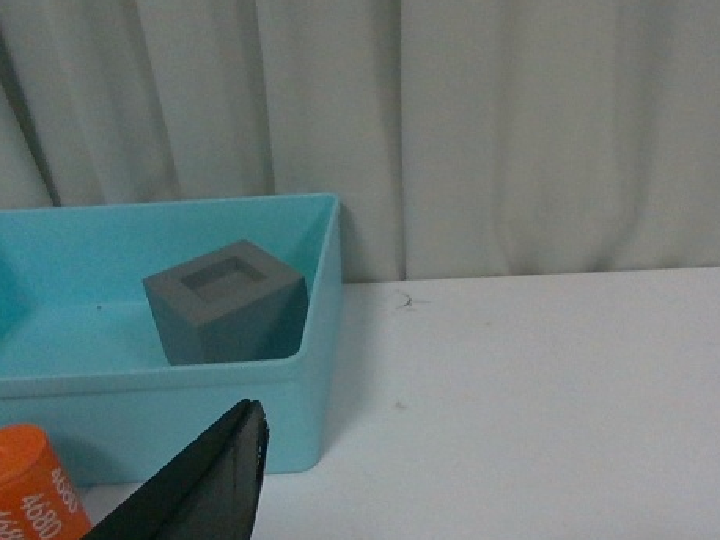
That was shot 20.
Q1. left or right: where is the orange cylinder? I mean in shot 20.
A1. left

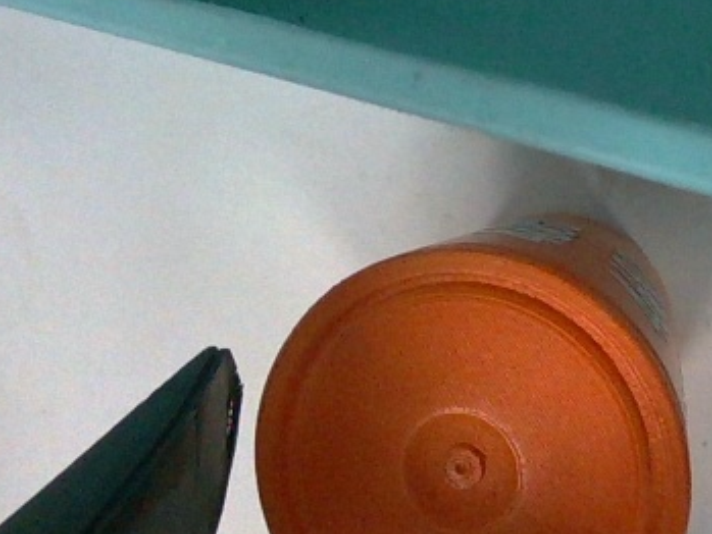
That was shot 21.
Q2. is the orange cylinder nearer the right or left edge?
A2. right

